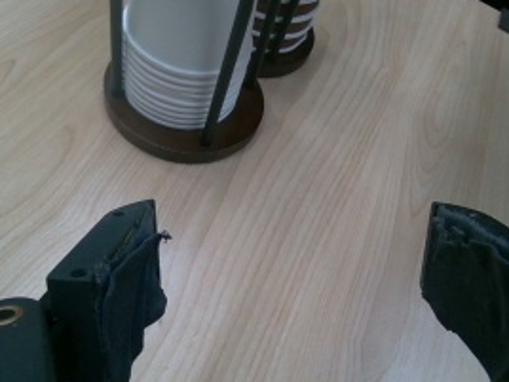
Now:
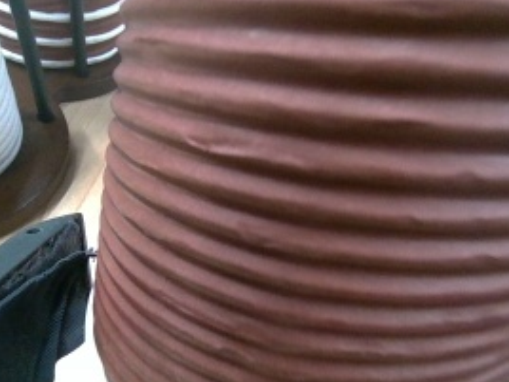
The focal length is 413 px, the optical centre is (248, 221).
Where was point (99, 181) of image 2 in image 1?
[277, 137]
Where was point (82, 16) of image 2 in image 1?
[289, 19]
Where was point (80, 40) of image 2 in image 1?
[280, 36]
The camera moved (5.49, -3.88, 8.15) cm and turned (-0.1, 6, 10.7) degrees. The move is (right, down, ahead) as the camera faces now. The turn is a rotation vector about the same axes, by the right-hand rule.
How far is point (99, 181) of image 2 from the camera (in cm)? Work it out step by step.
In image 1: (277, 137)
Lens distortion: small
With the camera's turn undone = (277, 137) rotated by (0.1, -6, -10.7) degrees = (218, 136)
Disparity in x = 218 - 99 = 119 px
Pixels from centre = 218 - 248 = -30 px
Depth = (focal length × move right - pixels from centre × move ahead) / disparity = (413 × 5.49 - (-30) × 8.15) / 119 = (2267.37 - (-244.5)) / 119 = 2511.87 / 119 = 21.1 cm
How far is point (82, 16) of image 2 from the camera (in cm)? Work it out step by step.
In image 1: (289, 19)
Lens distortion: small
With the camera's turn undone = (289, 19) rotated by (0.1, -6, -10.7) degrees = (208, 18)
Disparity in x = 208 - 82 = 126 px
Pixels from centre = 208 - 248 = -40 px
Depth = (focal length × move right - pixels from centre × move ahead) / disparity = (413 × 5.49 - (-40) × 8.15) / 126 = (2267.37 - (-326)) / 126 = 2593.37 / 126 = 20.6 cm
